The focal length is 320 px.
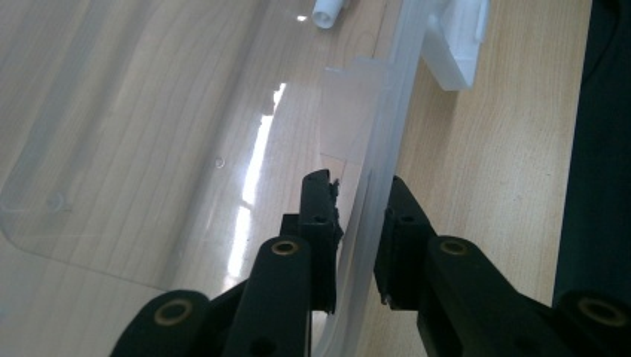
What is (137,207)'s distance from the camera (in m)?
0.177

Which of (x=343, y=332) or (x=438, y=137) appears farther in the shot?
(x=438, y=137)

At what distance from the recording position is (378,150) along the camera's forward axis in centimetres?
8.7

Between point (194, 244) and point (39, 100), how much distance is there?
0.127m

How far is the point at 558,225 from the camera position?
177 millimetres

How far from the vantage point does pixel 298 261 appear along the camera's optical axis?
69mm

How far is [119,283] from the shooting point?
16.9 cm

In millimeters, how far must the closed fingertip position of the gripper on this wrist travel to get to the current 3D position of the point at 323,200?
25

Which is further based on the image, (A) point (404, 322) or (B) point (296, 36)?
(B) point (296, 36)

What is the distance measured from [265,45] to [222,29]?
2.9 centimetres

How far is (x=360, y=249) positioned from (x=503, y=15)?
19.7 cm

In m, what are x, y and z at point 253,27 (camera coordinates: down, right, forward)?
(-0.093, -0.038, 0.198)

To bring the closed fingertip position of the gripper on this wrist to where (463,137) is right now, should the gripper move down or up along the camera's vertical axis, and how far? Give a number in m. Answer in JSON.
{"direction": "up", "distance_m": 0.031}

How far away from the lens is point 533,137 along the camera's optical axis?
18.6cm

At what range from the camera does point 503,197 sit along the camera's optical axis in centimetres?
18.0

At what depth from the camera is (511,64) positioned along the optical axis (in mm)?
194

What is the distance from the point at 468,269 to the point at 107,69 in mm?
217

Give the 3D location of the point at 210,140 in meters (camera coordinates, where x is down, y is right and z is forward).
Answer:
(-0.022, -0.060, 0.185)

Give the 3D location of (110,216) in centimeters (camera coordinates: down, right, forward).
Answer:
(2.1, -11.2, 17.6)

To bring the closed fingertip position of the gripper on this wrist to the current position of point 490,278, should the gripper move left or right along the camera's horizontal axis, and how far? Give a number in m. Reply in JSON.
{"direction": "right", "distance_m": 0.024}

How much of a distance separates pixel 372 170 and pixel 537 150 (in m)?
0.150

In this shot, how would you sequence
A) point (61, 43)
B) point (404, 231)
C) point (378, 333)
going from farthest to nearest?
1. point (61, 43)
2. point (378, 333)
3. point (404, 231)

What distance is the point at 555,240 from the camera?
175 millimetres

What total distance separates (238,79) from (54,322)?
162 mm

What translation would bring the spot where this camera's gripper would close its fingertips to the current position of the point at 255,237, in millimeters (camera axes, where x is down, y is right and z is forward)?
(24, -42, 62)

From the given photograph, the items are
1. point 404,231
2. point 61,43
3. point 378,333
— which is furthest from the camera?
point 61,43

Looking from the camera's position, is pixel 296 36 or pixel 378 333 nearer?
pixel 378 333
